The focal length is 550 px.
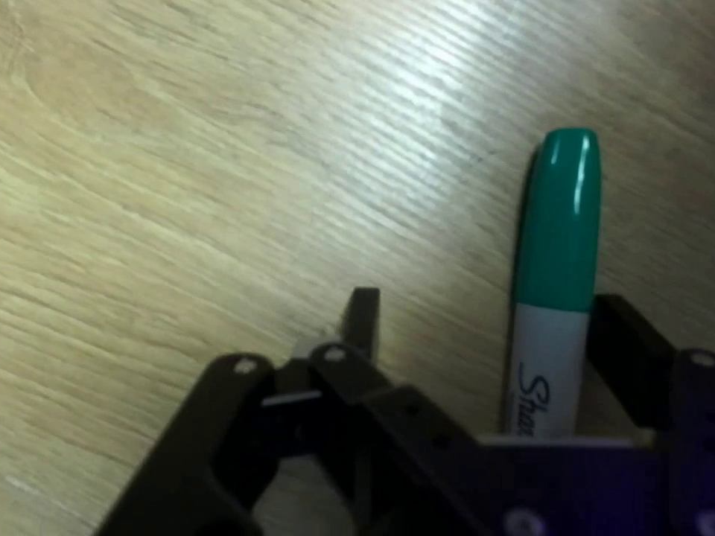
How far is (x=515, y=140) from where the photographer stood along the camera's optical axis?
0.162 m

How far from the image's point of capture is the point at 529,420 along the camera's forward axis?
14.7 centimetres

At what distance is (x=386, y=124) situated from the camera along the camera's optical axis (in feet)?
0.531

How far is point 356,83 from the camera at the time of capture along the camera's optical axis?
16.2 cm

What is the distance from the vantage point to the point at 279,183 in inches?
6.38

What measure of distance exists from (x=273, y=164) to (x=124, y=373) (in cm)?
7.6

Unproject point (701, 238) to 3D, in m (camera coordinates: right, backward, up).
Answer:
(0.104, -0.162, 0.009)

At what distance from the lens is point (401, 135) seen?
162mm

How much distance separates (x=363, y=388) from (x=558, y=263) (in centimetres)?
7.0

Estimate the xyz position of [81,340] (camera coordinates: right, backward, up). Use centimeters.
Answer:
(-8.1, -16.3, -2.1)

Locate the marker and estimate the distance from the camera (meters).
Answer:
(556, 283), 0.146 meters

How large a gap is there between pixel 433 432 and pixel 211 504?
0.117ft

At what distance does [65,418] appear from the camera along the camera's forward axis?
0.535 feet

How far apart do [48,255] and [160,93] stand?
5.8cm

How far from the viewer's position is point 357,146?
16.2 cm
